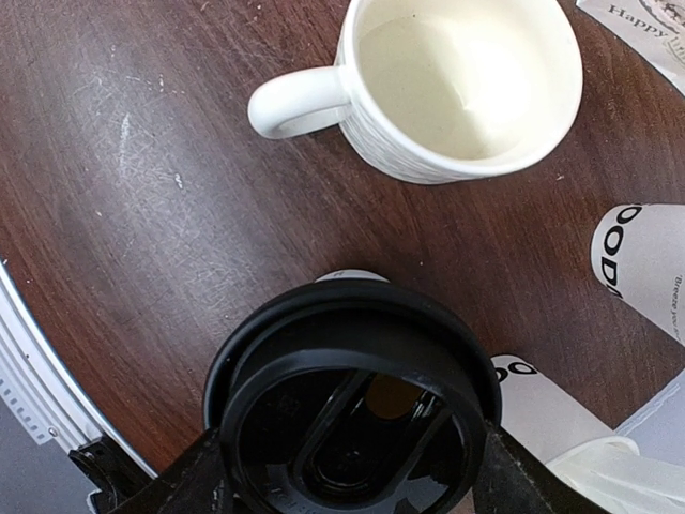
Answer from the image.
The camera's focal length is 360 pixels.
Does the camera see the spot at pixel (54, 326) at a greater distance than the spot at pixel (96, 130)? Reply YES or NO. YES
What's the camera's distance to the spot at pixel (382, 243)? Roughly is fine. 21 centimeters
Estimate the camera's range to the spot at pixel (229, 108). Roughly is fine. 19 centimeters
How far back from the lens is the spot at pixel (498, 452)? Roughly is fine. 8 centimeters
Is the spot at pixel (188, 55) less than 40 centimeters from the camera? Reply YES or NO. YES
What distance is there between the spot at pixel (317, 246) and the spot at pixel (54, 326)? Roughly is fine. 22 centimeters
